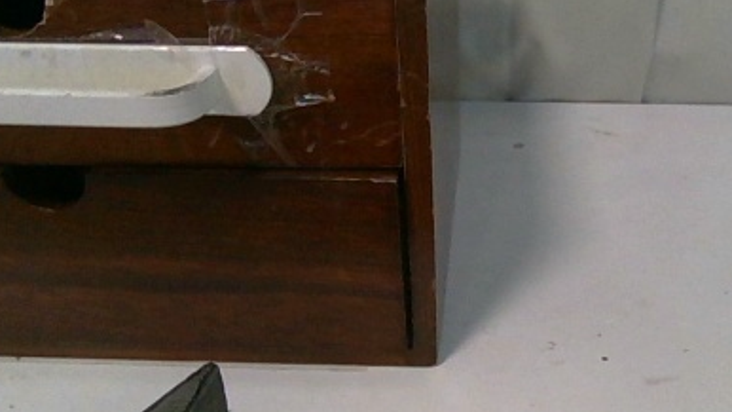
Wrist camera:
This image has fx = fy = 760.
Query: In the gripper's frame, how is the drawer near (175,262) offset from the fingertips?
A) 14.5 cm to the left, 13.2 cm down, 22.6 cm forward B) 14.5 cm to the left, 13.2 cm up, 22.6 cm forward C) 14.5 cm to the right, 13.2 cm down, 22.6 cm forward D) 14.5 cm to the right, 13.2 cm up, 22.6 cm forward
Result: A
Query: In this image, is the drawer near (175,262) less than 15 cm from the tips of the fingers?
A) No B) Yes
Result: A
